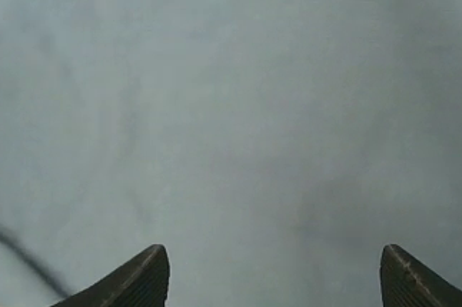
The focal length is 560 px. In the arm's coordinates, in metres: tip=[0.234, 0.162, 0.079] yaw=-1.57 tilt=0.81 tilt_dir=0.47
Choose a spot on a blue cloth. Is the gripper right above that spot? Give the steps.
Blue cloth: pixel (272, 57)
Going straight down, the gripper lands at: (351, 211)
Gap right in the picture ≈ -0.032 m
Gap up in the picture ≈ 0.056 m
Picture right, in the arm's axes = (cos(yaw), sin(yaw)) = (cos(-1.57), sin(-1.57)) = (0.001, -1.000)
Picture up, in the arm's axes = (-sin(yaw), cos(yaw)) = (1.000, 0.001)
Move = gap right × picture right + gap up × picture up = -0.032 × (0.001, -1.000) + 0.056 × (1.000, 0.001) = (0.056, 0.032) m
Goal = tip + move = (0.234, 0.162) + (0.056, 0.032) = (0.290, 0.194) m
Length of the move = √(0.056² + 0.032²) = 0.064 m
Lined up (within 0.02 m)? 0.064 ≥ 0.02, so no
